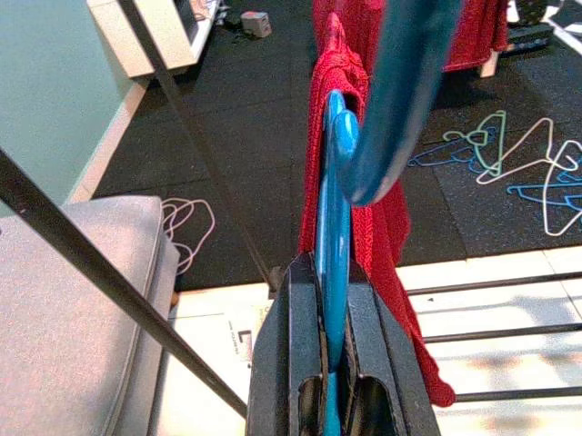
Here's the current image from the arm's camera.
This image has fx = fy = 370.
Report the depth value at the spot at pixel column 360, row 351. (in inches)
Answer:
2.8 in
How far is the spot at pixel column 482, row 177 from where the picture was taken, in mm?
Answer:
1114 mm
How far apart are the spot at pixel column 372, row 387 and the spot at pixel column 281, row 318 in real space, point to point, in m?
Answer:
0.022 m
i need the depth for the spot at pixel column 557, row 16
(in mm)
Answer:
1625 mm
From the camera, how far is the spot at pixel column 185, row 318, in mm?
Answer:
981 mm
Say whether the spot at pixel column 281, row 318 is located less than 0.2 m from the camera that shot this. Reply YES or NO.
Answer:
YES
